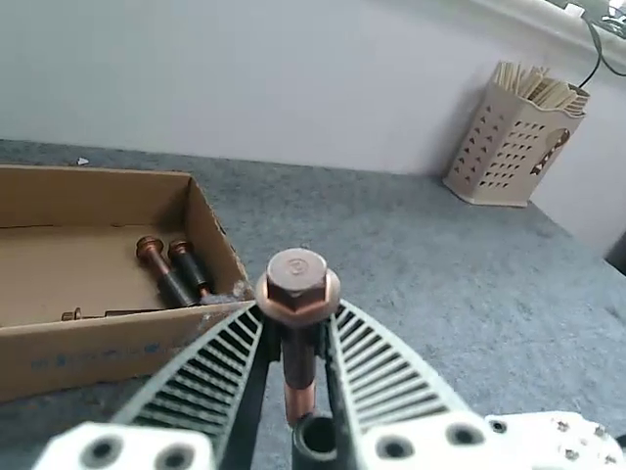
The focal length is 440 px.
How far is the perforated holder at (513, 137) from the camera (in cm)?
60.8
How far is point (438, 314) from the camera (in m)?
0.401
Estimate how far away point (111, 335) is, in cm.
22.6
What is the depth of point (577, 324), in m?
0.466
